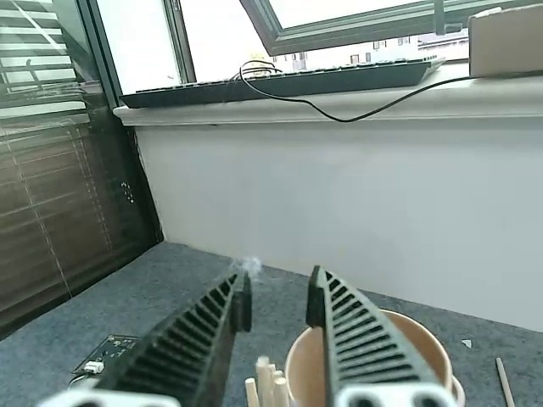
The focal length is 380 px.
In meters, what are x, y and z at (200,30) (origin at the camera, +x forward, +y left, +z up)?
(0.696, 0.146, 0.315)

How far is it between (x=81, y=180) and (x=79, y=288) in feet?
0.591

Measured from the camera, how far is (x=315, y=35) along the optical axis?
0.608 metres

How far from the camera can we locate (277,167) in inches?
20.27

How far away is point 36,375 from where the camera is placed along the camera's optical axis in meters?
0.470

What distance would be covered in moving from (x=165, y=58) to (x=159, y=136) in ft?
0.559

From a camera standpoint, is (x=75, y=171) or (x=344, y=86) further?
(x=75, y=171)

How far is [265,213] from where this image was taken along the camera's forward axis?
561 mm

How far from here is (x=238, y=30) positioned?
656 mm

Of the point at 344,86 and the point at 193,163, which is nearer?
the point at 344,86

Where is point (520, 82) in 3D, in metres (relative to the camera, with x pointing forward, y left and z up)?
(0.315, -0.197, 0.100)

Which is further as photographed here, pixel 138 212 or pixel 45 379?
pixel 138 212

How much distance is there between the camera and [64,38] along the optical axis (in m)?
0.582

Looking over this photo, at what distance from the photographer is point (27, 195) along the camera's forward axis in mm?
564

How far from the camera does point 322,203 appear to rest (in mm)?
498

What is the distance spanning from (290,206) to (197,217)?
200mm

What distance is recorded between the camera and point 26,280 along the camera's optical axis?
0.581 meters

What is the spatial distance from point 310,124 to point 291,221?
0.479 feet

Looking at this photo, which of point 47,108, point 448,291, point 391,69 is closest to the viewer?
point 391,69

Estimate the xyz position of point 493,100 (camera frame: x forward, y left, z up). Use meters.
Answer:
(0.331, -0.183, 0.089)

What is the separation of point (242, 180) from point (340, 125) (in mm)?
183

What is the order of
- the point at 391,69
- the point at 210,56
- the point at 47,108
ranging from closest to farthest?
the point at 391,69, the point at 47,108, the point at 210,56

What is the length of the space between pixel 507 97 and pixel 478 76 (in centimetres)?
3.1
